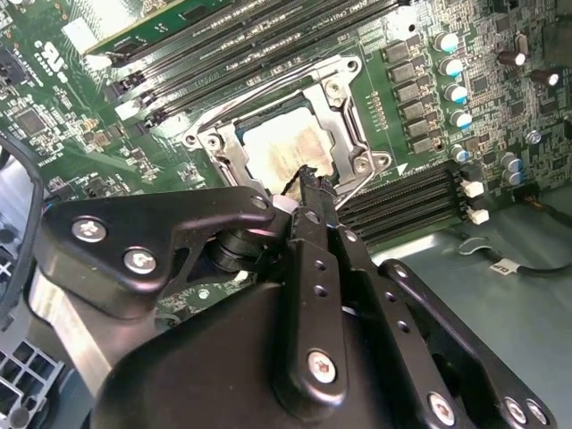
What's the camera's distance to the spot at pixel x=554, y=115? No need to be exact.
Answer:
19 cm
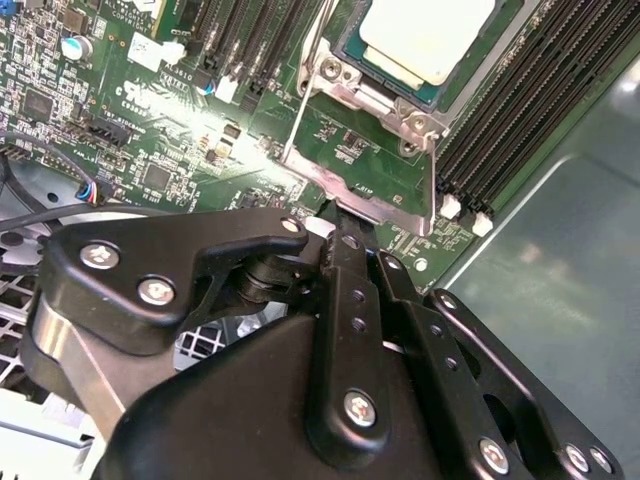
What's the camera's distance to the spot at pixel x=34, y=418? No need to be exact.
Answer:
17 cm
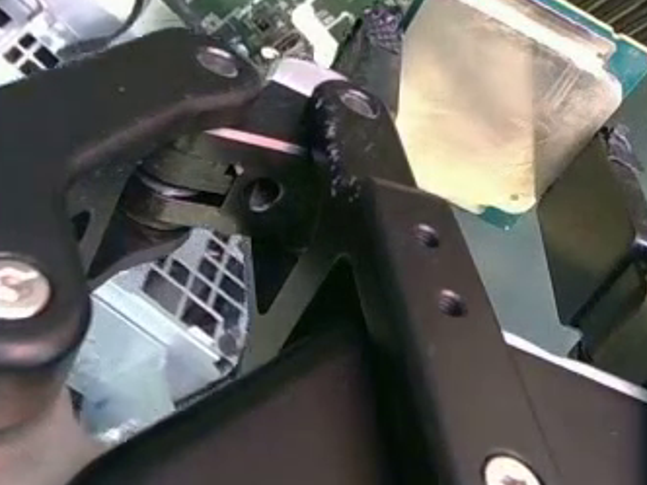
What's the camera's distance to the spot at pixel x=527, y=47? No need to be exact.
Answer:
13 cm
